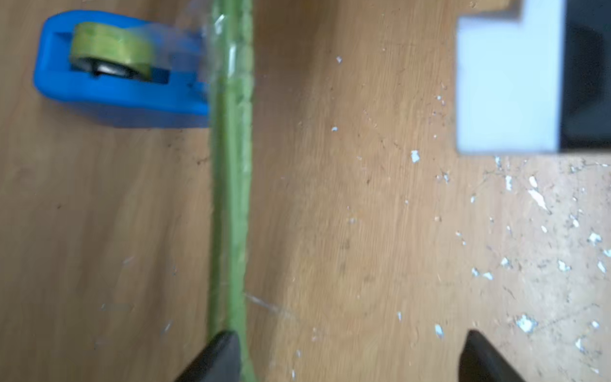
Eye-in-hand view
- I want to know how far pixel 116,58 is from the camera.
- Roughly 18.1 centimetres.
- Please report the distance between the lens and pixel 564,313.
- Roughly 19.1 centimetres.
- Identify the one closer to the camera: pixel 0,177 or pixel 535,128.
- Pixel 535,128.
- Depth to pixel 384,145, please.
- Roughly 21.6 centimetres.
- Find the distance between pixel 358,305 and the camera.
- Roughly 21.3 centimetres.
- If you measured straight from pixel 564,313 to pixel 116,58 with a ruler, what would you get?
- Roughly 29.4 centimetres.
